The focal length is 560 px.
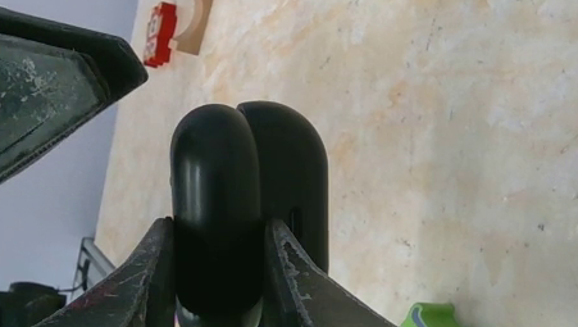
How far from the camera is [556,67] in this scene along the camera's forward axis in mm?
217

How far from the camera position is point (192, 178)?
0.439 feet

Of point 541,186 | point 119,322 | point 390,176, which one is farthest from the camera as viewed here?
point 390,176

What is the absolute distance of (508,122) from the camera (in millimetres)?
231

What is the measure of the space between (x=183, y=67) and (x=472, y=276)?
0.415 metres

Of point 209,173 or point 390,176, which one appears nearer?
point 209,173

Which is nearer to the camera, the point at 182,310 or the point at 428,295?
the point at 182,310

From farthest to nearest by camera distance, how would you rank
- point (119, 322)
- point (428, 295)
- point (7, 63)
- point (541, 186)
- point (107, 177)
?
point (107, 177) > point (428, 295) > point (541, 186) > point (7, 63) > point (119, 322)

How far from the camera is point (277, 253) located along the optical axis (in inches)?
4.56

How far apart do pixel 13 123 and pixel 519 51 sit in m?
0.193

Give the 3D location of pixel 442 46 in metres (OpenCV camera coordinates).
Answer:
(0.072, -0.055, 0.268)

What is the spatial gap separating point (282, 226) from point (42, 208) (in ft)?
2.529

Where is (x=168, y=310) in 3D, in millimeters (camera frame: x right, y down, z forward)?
(-24, 29, 107)

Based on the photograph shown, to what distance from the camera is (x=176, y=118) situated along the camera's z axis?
57.1cm

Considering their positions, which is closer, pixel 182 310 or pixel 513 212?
pixel 182 310

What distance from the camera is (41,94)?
4.78 inches

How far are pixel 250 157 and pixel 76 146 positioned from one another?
75.4 centimetres

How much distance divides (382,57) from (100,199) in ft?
2.154

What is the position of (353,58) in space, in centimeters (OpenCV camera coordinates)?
(3.7, -6.1, 32.6)

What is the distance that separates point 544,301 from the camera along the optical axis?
207mm

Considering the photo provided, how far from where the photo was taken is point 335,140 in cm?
32.9

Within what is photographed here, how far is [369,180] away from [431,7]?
0.092 meters

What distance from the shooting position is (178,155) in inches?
5.41
